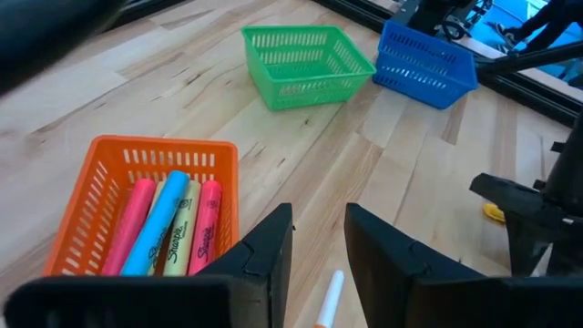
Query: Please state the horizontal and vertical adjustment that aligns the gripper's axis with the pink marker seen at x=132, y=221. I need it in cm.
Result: 14.0 centimetres to the left and 6.7 centimetres down
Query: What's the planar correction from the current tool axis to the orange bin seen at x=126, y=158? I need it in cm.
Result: 15.2 centimetres to the left and 2.3 centimetres down
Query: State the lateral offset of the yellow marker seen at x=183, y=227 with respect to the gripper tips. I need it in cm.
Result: 10.1 centimetres to the left
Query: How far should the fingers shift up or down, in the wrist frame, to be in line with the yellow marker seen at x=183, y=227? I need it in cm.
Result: 7.4 centimetres down
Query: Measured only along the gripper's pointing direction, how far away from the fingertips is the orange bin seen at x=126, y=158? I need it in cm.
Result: Approximately 13.9 centimetres
